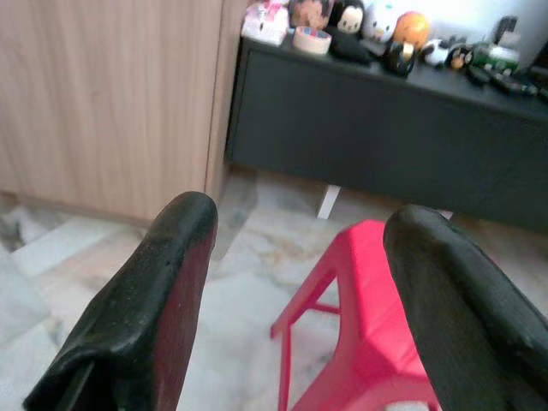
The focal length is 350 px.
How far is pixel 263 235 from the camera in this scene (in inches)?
44.21

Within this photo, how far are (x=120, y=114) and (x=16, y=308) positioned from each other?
0.505m

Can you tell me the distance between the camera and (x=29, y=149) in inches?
32.10

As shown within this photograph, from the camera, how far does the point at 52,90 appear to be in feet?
2.343

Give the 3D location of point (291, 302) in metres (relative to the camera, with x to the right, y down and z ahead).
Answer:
(0.032, 0.226, 0.777)

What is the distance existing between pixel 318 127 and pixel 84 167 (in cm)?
59.5

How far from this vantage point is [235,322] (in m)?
0.867

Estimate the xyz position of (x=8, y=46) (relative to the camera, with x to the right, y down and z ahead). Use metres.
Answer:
(-0.516, -0.299, 0.662)

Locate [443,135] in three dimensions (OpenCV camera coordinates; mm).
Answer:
(435, -175, 901)

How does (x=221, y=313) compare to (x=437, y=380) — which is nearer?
(x=437, y=380)

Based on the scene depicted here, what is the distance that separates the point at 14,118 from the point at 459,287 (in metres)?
0.957

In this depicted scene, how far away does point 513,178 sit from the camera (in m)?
0.964

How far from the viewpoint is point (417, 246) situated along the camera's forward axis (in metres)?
0.086

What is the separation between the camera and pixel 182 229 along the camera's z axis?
3.13 inches

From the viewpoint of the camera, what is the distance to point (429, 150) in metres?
0.929

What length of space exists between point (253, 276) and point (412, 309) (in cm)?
92.3

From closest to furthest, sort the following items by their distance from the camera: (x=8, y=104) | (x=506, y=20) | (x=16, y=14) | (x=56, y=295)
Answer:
(x=16, y=14) < (x=8, y=104) < (x=56, y=295) < (x=506, y=20)

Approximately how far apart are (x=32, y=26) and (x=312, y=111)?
0.606 meters

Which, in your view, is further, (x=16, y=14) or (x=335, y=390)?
(x=16, y=14)

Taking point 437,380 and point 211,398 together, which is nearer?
point 437,380

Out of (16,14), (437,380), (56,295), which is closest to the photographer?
(437,380)

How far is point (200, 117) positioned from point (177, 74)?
9.8cm

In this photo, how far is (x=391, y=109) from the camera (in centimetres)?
87.0
